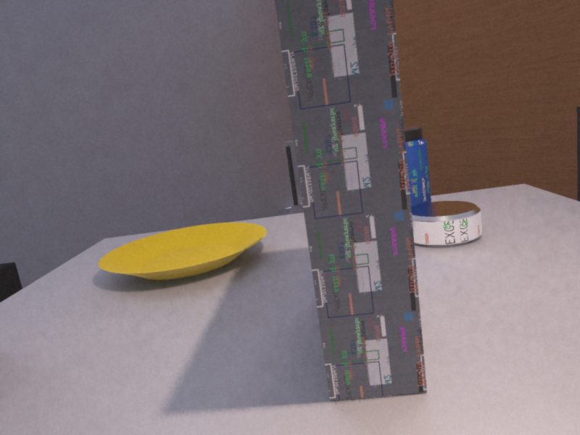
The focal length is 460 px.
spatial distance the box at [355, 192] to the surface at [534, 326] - 17.6 centimeters
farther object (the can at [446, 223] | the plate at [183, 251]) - the plate
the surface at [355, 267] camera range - 24.5 centimeters
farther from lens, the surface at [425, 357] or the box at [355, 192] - the surface at [425, 357]
